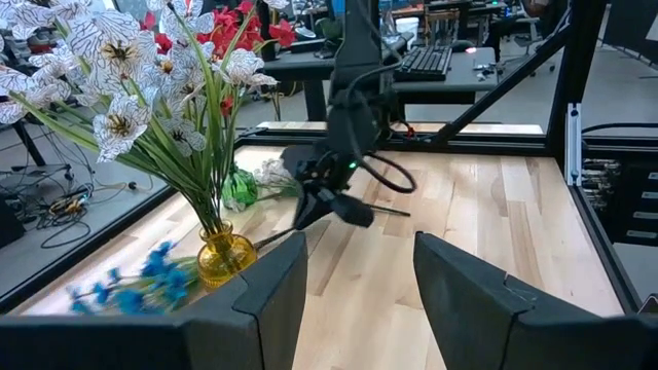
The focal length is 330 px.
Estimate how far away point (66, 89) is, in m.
0.190
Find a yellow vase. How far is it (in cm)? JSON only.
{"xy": [227, 253], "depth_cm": 33.8}
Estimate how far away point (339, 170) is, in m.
0.443
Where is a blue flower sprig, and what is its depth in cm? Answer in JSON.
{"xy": [154, 292], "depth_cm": 43.4}
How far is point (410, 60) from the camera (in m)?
1.168
